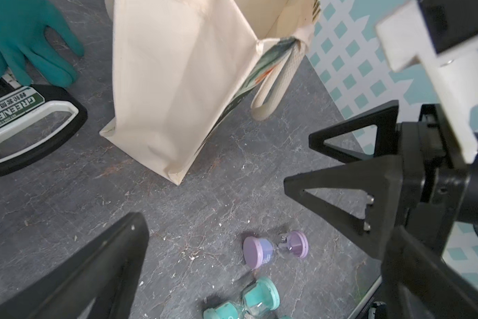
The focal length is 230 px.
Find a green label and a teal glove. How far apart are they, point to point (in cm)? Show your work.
Green label: pixel (3, 110), depth ≈ 28.4 cm
Teal glove: pixel (12, 16), depth ≈ 28.9 cm
Gap in the image plane ≈ 11.3 cm
Depth gap = 28.9 − 28.4 = 0.5 cm
Total distance = √(gap in the image plane² + depth gap²) = √(11.3² + 0.5²) = 11.3 cm
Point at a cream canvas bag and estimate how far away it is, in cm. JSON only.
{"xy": [212, 34], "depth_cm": 16.1}
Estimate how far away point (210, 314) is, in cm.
30.2
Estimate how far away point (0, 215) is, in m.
0.267
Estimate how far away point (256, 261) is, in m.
0.355
